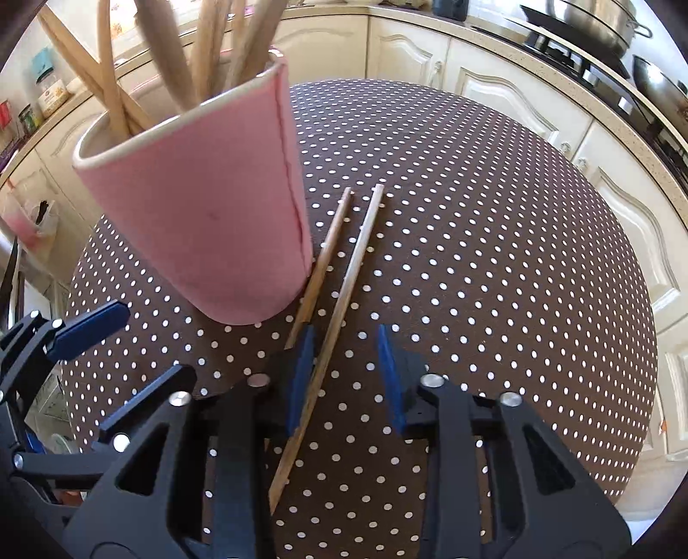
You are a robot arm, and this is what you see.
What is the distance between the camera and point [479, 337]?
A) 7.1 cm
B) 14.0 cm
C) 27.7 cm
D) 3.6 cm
B
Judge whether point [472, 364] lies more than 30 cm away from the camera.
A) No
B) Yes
A
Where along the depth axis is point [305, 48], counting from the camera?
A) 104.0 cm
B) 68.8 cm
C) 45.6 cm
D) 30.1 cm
B
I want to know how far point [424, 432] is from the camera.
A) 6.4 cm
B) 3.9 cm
A
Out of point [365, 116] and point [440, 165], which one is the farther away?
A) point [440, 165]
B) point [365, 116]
B
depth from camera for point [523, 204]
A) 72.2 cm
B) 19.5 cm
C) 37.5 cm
B
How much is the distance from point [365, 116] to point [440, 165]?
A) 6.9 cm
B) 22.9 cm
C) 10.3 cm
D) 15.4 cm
C
